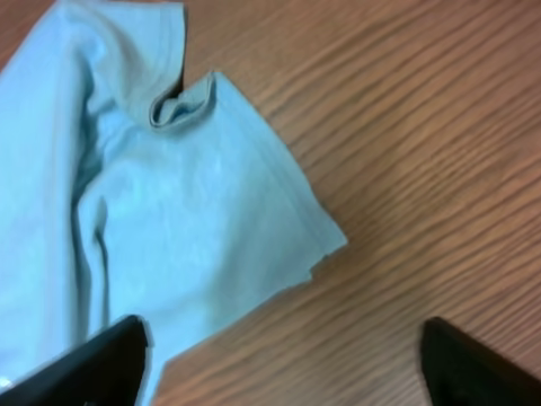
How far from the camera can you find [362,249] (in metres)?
0.233

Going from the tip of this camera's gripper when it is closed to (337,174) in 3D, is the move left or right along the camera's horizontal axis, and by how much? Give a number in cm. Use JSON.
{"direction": "right", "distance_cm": 4.0}

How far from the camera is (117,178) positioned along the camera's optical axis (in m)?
0.238

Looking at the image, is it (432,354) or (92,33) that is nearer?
(432,354)

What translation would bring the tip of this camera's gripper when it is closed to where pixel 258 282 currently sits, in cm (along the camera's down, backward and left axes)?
(1.7, -14.1, 1.0)

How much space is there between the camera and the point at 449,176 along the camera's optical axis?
0.755ft

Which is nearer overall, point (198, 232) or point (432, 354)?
point (432, 354)

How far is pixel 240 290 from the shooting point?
0.237 m

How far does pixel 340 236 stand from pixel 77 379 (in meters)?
0.187

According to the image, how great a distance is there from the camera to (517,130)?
228 mm

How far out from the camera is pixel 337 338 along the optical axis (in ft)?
0.770

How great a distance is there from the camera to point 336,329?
9.24 inches

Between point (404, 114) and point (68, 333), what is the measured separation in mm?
259

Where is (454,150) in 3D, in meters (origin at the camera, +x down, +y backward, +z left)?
(-0.034, -0.230, -0.119)

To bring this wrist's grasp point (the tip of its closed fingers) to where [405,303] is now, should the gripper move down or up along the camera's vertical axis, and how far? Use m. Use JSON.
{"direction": "down", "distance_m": 0.031}

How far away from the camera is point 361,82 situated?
0.231 m

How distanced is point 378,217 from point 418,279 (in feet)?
0.158

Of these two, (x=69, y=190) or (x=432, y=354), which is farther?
(x=69, y=190)

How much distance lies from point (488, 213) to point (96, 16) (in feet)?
0.929

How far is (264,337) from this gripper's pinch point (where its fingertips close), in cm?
15.1

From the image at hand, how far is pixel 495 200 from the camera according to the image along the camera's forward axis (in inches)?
9.03

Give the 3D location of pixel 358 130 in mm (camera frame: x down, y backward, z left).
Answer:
(-47, -232, -57)

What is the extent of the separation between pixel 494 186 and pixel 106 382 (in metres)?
0.240

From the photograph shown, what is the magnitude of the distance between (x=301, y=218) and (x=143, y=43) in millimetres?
151

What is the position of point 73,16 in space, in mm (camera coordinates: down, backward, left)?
(-120, -237, 126)
